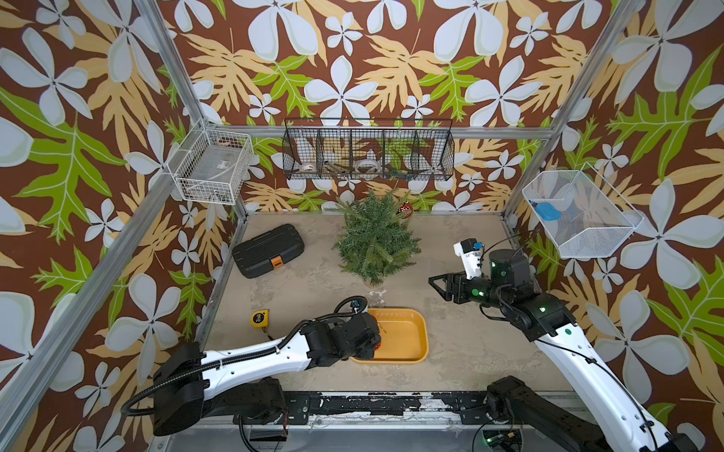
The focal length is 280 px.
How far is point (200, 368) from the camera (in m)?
0.420
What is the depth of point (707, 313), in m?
0.528
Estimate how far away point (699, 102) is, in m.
0.547
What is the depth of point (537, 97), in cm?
88.0
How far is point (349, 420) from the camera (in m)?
0.743
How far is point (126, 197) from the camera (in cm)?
63.8
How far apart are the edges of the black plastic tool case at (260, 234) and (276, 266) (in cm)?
15.0
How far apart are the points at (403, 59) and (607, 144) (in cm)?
61.0
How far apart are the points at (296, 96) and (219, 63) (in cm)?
22.6
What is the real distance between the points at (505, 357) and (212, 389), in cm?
80.2
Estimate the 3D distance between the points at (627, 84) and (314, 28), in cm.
82.3
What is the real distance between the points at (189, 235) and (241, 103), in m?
0.458
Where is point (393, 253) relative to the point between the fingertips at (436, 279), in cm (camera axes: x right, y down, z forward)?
-10.0, -6.4, 9.7
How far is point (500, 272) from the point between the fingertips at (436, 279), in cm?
20.0
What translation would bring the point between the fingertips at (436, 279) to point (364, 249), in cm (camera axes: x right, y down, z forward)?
-18.5, -7.6, 4.9
